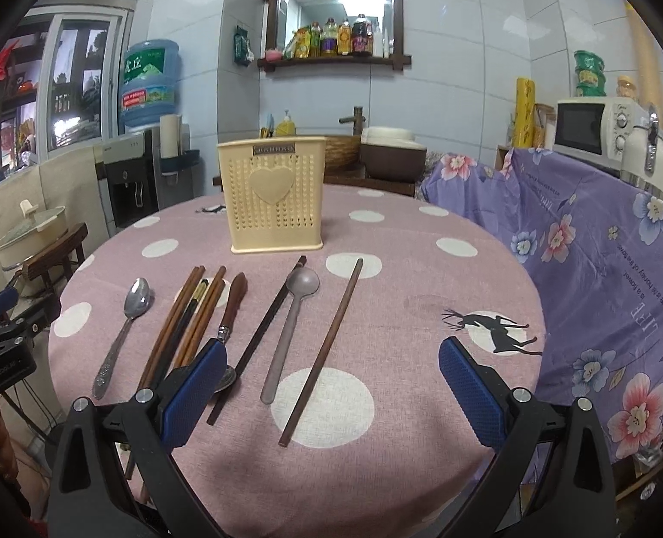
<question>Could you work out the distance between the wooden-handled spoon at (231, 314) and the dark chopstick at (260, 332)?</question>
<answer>3.7 centimeters</answer>
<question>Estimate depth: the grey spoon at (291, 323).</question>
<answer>23.3 centimeters</answer>
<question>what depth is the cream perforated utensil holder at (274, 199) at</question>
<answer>32.5 centimeters</answer>
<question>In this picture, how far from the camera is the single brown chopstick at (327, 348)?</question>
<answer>20.7 centimeters</answer>
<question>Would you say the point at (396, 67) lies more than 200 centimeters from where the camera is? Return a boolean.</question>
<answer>false</answer>
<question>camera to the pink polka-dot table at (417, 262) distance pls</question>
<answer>34.0 centimeters</answer>
